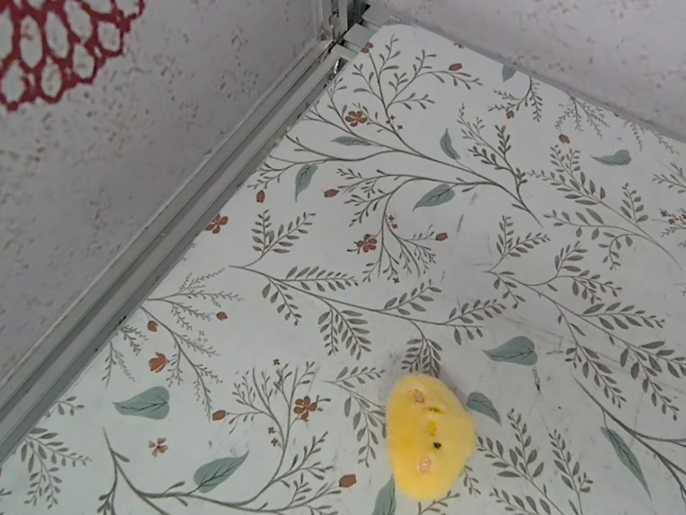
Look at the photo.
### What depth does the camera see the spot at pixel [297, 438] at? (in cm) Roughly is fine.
32 cm

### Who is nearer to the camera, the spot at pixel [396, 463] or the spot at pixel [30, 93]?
the spot at pixel [396, 463]

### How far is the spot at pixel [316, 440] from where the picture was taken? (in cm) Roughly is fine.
31 cm

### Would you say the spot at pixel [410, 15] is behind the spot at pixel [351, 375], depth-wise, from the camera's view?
yes

